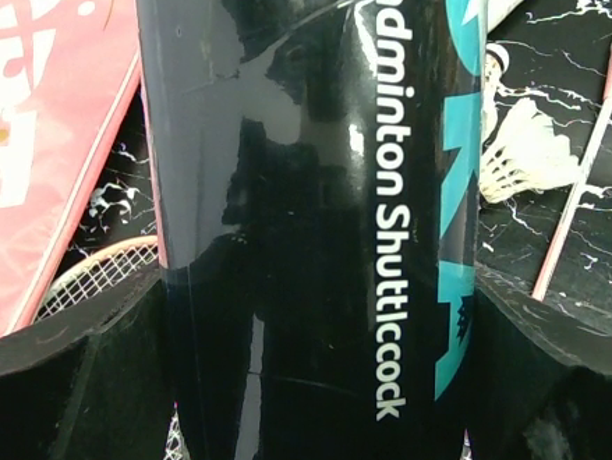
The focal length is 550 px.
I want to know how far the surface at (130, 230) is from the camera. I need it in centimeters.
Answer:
about 42.6 centimeters
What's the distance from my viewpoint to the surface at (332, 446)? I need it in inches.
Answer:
about 3.9 inches
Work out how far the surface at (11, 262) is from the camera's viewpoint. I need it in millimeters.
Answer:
about 403 millimeters
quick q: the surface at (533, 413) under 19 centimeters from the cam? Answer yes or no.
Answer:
yes
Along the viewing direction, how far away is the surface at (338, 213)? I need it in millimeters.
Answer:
about 86 millimeters
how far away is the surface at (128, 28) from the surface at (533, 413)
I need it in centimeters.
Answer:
about 47.3 centimeters
